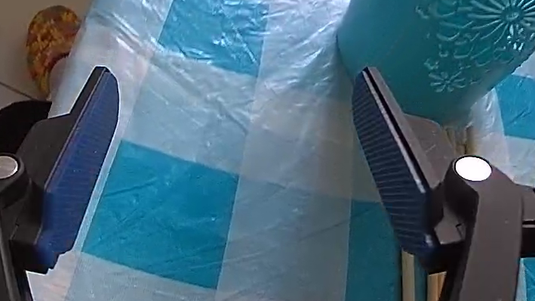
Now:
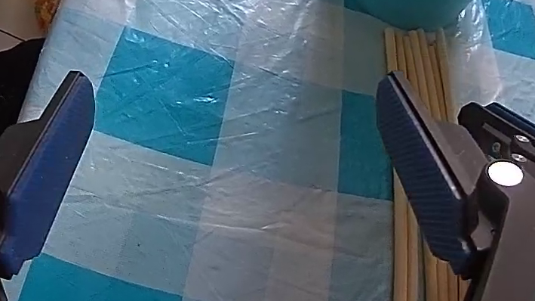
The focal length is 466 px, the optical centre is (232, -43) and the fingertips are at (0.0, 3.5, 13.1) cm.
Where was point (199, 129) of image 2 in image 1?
[203, 252]
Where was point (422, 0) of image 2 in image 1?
[436, 99]
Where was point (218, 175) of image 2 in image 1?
[223, 299]
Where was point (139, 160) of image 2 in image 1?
[140, 286]
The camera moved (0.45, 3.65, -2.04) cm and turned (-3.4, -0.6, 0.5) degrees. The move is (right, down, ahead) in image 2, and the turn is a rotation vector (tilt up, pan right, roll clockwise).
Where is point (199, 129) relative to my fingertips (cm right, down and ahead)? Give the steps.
Match in image 1: (203, 252)
Lens distortion: too large to triangulate
Estimated depth: about 18.9 cm
Right of the camera: about -1.4 cm
Down from the camera: about 7.4 cm
From the fingertips = (right, down, depth) - fingertips = (-1.4, 7.4, 18.9) - (0.0, 3.5, 13.1) = (-1.4, 3.9, 5.8) cm
Between the fingers? no
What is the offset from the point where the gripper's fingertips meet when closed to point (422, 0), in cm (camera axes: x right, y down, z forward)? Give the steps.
Match in image 1: (436, 99)
Lens distortion: too large to triangulate
Estimated depth: about 24.3 cm
Right of the camera: about 10.6 cm
Down from the camera: about 2.4 cm
From the fingertips = (right, down, depth) - fingertips = (10.6, 2.4, 24.3) - (0.0, 3.5, 13.1) = (10.6, -1.1, 11.2) cm
Between the fingers? no
